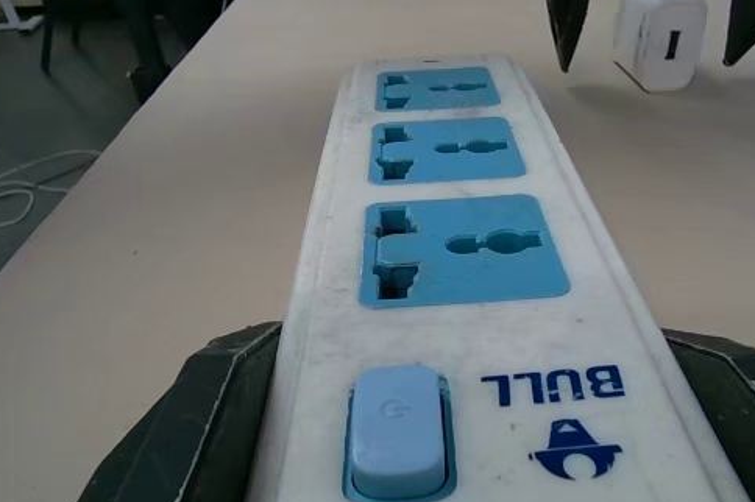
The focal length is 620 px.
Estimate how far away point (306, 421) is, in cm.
7.1
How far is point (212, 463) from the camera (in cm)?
6.2
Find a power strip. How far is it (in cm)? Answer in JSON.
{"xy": [485, 441], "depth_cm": 6.8}
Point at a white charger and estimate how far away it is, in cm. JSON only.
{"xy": [660, 25], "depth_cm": 24.3}
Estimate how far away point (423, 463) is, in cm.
6.3
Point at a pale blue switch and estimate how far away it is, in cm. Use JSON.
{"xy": [396, 451], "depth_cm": 6.5}
